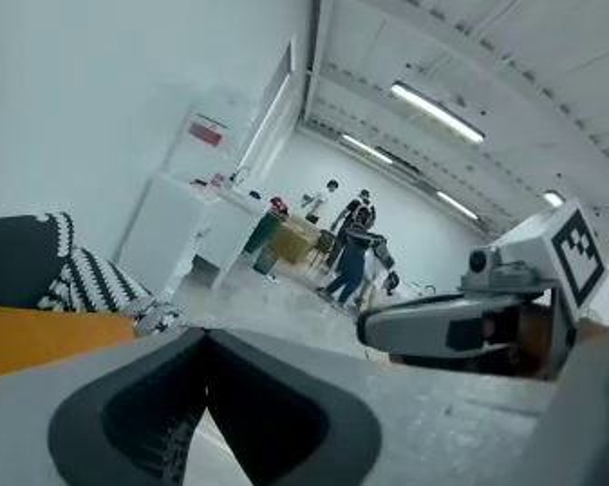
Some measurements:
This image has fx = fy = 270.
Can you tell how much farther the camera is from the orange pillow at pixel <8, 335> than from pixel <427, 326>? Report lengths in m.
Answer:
0.12 metres
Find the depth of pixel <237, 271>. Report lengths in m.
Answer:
3.06 metres
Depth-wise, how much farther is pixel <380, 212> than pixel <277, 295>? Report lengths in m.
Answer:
3.74 metres
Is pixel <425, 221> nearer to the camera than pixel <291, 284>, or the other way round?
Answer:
pixel <291, 284>
